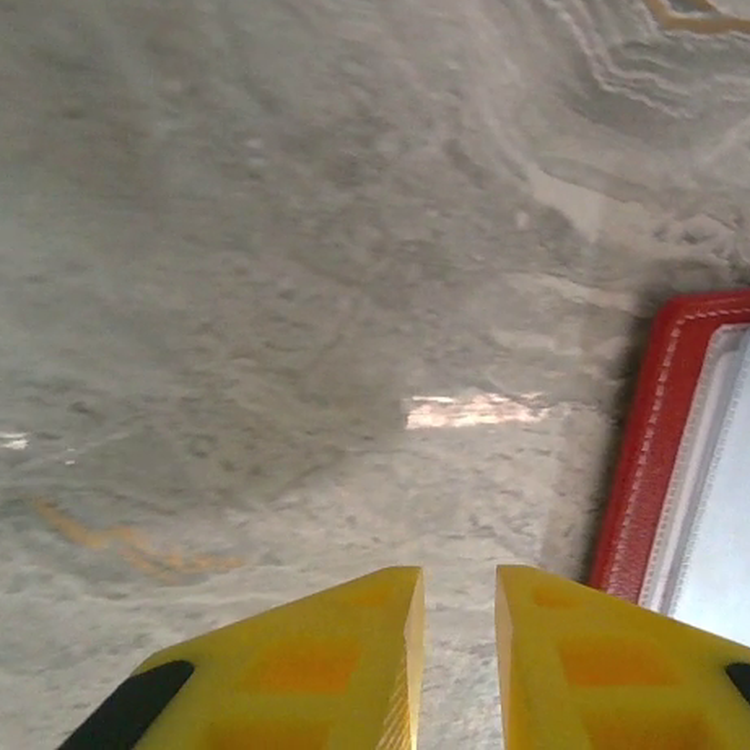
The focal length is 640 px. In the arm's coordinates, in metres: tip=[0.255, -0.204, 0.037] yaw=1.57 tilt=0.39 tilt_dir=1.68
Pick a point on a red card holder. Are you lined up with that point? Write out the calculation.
Red card holder: at (690, 319)
Spot straight below the gripper: (406, 504)
Error right in the picture ≈ 0.051 m
Error up in the picture ≈ 0.031 m
Picture right, in the arm's axes = (cos(yaw), sin(yaw)) = (cos(1.57), sin(1.57)) = (0.001, 1.000)
Picture up, in the arm's axes = (-sin(yaw), cos(yaw)) = (-1.000, 0.001)
Move = error right * picture right + error up * picture up = 0.051 * (0.001, 1.000) + 0.031 * (-1.000, 0.001) = (-0.031, 0.051) m
Goal = tip + move = (0.255, -0.204) + (-0.031, 0.051) = (0.224, -0.153) m
Length of the move = sqrt((-0.031)^2 + 0.051^2) = 0.060 m
Lined up (within 0.02 m)? 0.060 >= 0.02, so no
